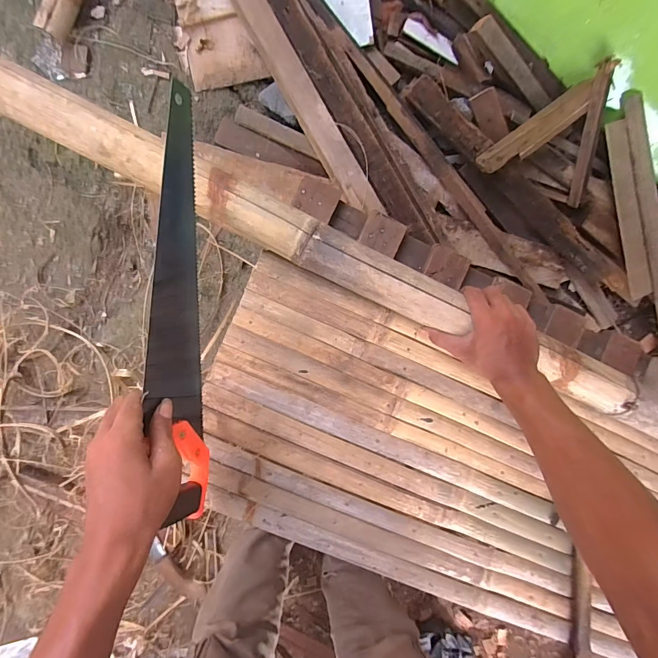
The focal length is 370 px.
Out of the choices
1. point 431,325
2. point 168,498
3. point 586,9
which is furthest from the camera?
point 586,9

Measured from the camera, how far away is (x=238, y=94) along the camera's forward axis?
93.9 centimetres

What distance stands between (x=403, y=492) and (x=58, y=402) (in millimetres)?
803

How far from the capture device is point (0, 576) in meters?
0.851

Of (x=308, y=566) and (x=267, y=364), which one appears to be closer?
(x=267, y=364)

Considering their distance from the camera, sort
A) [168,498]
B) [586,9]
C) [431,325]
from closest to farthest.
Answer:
[168,498] < [431,325] < [586,9]

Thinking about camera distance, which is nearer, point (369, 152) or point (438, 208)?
point (369, 152)

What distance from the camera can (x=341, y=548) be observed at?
0.518m

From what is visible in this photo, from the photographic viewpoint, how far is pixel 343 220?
54.5cm

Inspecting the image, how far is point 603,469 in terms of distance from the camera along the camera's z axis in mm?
332

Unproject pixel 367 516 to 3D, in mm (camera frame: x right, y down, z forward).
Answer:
(55, 264, 526)

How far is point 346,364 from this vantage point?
51.7cm

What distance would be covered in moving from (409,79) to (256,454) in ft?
3.152

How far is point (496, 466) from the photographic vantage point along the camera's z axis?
55.5cm

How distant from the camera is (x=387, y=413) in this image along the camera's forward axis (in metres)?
0.525

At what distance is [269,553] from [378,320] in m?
0.548

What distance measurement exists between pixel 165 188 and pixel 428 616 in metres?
1.230

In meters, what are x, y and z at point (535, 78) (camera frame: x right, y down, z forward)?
(0.483, -0.588, 0.874)

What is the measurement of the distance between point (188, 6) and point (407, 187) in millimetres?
685

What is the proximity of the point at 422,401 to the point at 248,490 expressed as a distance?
26.8cm

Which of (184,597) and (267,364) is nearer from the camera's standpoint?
(267,364)

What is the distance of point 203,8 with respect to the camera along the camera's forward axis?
898mm

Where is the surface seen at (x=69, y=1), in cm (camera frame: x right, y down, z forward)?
(-58.5, -73.7, 83.9)
